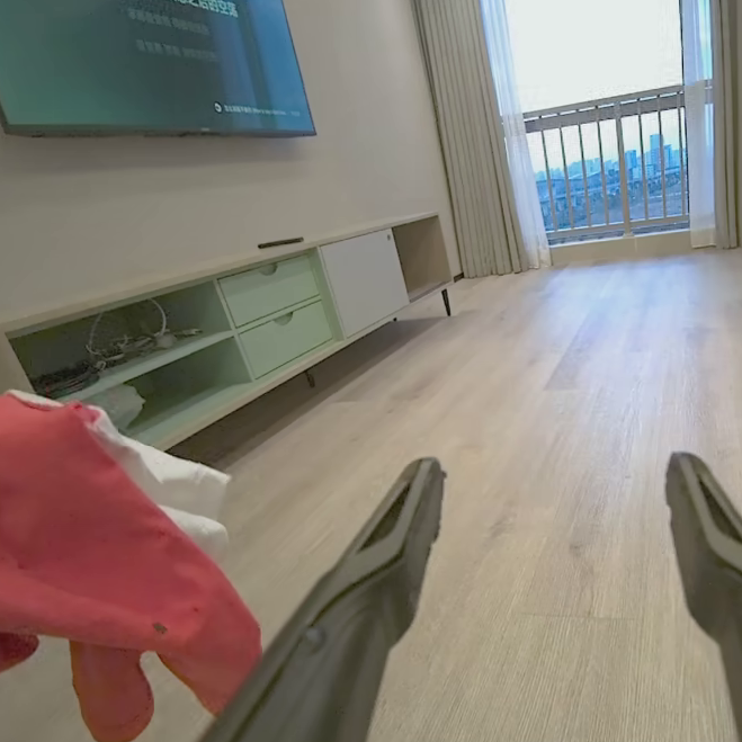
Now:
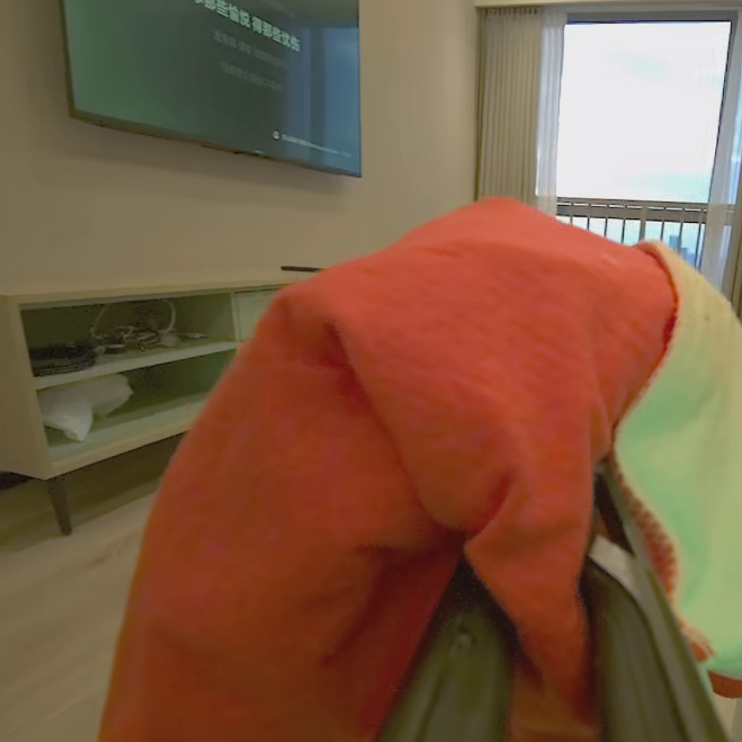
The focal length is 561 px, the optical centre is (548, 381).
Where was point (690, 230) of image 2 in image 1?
[669, 117]
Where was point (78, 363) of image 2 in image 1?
[81, 381]
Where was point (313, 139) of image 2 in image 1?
[259, 103]
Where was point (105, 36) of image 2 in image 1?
[13, 39]
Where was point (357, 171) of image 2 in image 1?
[311, 129]
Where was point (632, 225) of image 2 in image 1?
[607, 126]
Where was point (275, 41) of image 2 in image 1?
[191, 4]
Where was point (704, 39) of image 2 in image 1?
out of view
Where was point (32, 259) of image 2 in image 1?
[9, 290]
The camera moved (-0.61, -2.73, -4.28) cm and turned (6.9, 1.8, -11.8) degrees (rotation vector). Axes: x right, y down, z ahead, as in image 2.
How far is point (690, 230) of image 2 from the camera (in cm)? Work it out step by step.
In image 1: (669, 117)
Lens distortion: small
With the camera's turn undone = (669, 117) rotated by (-6.9, -1.8, 11.8) degrees = (688, 223)
Parallax in y = 223 - 230 = -7 px, too small to triangulate
Estimated depth ≈ 377.3 cm
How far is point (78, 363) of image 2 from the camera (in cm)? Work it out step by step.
In image 1: (81, 381)
Lens distortion: too large to triangulate
Estimated depth ≈ 116.4 cm
